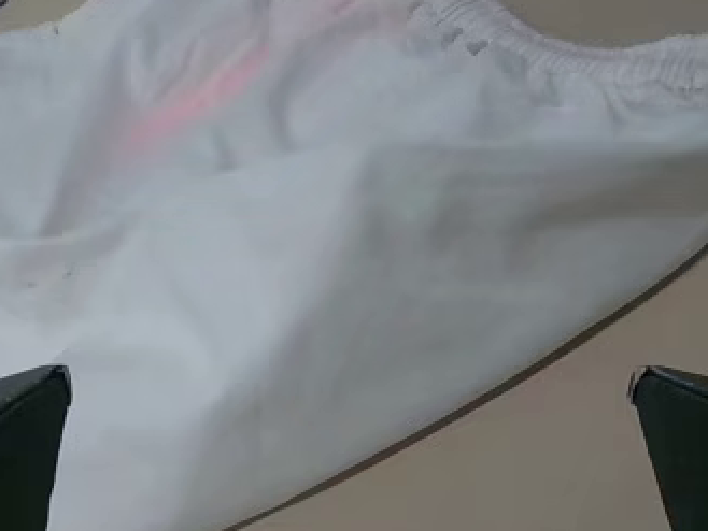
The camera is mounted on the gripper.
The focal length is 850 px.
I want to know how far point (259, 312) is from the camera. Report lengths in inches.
8.8in
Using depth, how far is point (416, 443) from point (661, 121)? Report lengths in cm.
12.2cm
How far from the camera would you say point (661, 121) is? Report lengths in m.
0.265m
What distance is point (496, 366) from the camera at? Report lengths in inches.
9.3in
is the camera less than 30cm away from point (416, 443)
yes
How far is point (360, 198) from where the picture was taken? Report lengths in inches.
8.7in
